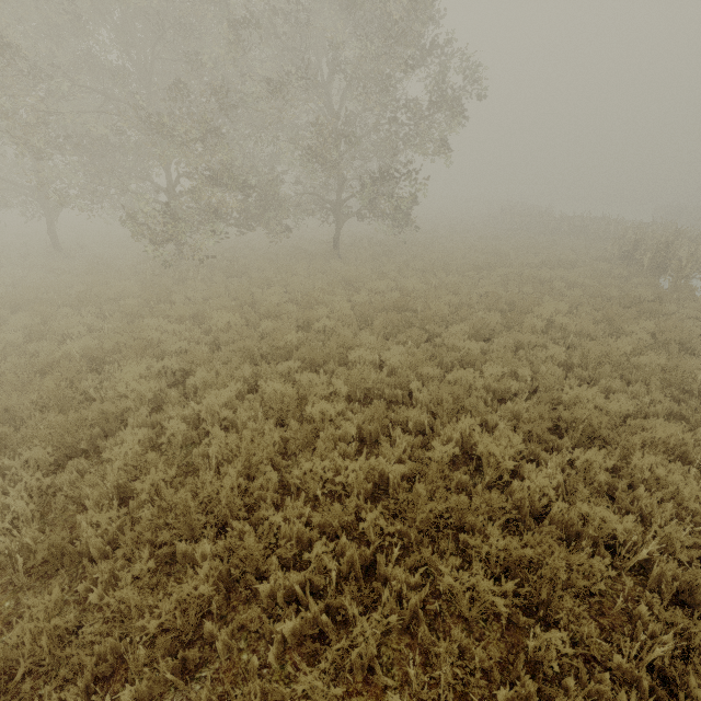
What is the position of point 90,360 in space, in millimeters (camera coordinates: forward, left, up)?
(8008, 5943, -238)

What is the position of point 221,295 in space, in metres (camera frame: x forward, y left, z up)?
(11.70, 4.29, 1.85)

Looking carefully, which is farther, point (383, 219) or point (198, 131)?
point (383, 219)

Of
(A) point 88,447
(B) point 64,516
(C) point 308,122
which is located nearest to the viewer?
(B) point 64,516

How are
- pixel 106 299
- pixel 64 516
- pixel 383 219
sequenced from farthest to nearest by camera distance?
pixel 383 219 > pixel 106 299 > pixel 64 516

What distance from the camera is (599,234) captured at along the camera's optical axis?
23828 mm

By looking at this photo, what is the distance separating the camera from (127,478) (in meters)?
4.69

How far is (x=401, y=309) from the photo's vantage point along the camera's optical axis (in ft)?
34.2

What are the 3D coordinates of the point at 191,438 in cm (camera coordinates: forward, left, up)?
(560, 255, -141)

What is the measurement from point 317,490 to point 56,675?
2817 millimetres

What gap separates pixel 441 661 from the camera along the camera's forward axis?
2.85 metres

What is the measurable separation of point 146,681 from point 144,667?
0.45ft

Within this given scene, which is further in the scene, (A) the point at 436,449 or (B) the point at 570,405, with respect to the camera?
(B) the point at 570,405

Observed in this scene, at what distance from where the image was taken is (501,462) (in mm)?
5000

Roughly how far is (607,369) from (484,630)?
5848 millimetres

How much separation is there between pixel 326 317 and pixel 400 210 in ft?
32.4

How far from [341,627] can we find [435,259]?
16.3 meters

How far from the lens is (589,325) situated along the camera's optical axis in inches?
346

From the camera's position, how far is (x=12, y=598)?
3521 millimetres

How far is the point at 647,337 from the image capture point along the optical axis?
865cm

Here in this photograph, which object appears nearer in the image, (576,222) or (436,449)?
(436,449)

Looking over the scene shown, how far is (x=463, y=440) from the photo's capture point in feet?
18.1

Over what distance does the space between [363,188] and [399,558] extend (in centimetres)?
1542
